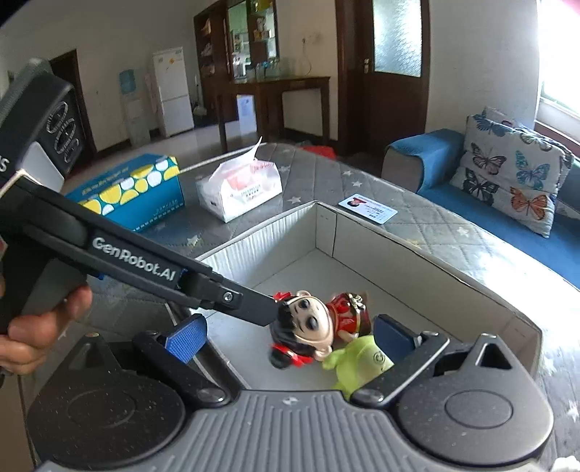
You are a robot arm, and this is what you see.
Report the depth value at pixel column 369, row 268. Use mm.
288 mm
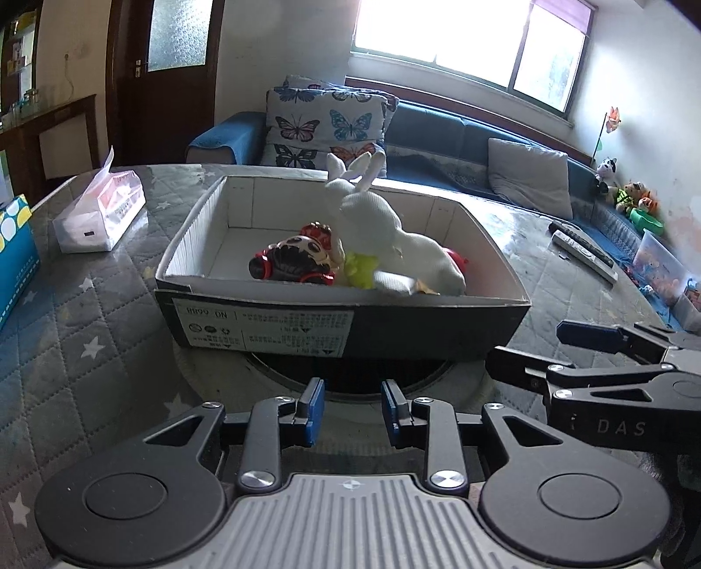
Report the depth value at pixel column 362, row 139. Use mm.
1453 mm
